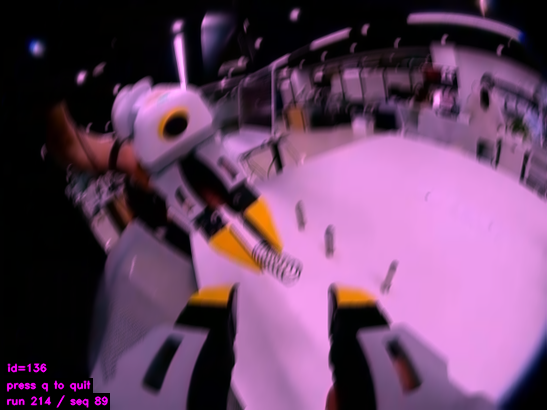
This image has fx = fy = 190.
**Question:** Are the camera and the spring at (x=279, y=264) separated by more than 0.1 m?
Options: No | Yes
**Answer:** Yes

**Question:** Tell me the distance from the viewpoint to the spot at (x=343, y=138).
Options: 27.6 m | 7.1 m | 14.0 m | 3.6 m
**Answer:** 3.6 m

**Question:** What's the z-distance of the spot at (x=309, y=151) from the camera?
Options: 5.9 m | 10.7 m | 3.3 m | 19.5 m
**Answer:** 3.3 m

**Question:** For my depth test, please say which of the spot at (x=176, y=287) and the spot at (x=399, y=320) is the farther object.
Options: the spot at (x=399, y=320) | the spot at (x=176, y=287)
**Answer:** the spot at (x=176, y=287)

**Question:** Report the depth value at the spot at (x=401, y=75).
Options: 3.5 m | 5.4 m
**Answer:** 3.5 m

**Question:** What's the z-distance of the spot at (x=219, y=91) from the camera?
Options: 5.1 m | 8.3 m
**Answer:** 5.1 m

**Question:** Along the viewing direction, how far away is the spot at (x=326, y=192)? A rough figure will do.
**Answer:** 0.5 m

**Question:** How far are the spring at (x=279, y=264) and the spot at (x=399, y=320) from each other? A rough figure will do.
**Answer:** 0.2 m

